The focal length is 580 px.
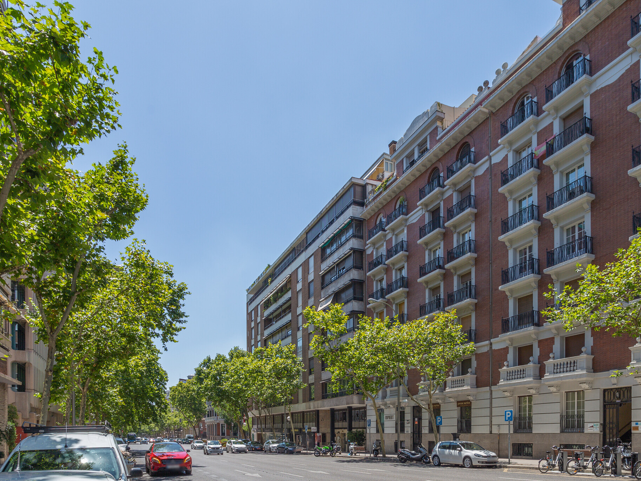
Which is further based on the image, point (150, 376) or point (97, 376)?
point (150, 376)

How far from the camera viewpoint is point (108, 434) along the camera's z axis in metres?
9.18

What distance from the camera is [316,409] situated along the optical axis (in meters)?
62.8

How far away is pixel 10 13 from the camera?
1005cm

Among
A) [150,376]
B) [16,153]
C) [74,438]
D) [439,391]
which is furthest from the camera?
[150,376]

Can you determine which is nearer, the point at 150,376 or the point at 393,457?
the point at 393,457

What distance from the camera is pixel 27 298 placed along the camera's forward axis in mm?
43041

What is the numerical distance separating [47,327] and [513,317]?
23.4 meters

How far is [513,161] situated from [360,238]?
23.6m

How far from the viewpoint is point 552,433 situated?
28.5 m

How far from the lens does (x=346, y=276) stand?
184 feet

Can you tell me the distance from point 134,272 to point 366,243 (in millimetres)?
31047

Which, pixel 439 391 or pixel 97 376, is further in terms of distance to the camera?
pixel 439 391

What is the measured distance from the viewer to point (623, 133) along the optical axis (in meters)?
26.2

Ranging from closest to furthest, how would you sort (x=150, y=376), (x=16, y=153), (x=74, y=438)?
(x=74, y=438)
(x=16, y=153)
(x=150, y=376)

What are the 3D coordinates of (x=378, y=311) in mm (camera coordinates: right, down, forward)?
(5107, 6259, 50633)

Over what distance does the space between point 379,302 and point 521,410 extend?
15510 mm

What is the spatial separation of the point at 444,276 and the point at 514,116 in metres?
12.2

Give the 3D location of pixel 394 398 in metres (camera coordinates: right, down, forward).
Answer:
(5.74, 12.30, 44.91)

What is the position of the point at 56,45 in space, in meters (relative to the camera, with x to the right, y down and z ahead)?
(-4.76, -3.51, 10.42)

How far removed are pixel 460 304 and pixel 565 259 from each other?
376 inches

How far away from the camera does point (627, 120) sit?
26.1m

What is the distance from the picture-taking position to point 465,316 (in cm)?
3789
